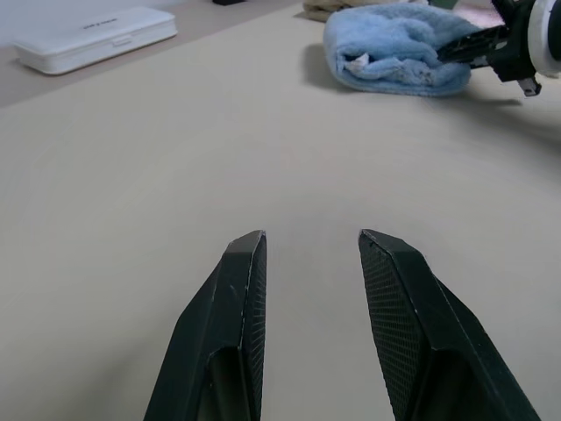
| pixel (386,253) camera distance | 3.1 inches. |
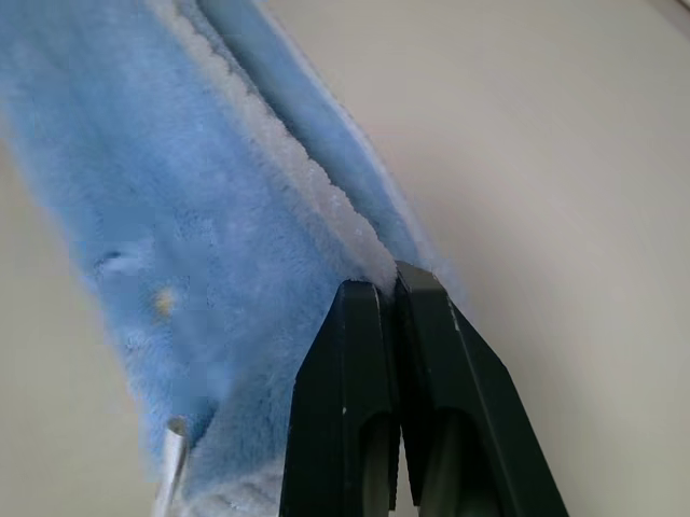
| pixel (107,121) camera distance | 5.6 inches. |
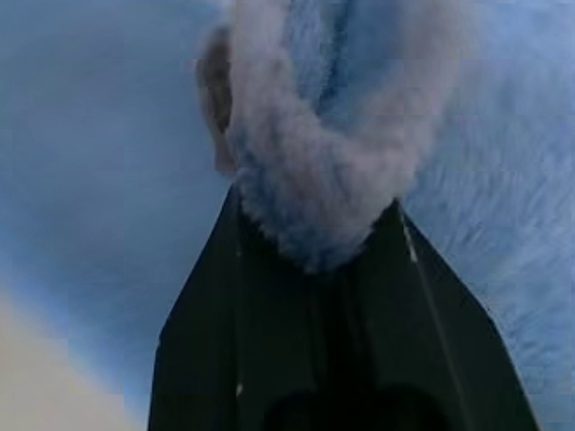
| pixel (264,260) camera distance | 2.7 inches. |
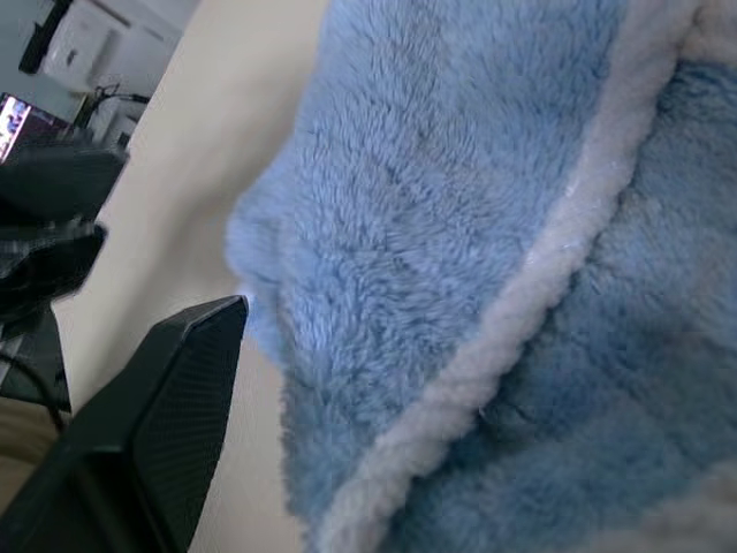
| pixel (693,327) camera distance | 2.7 inches. |
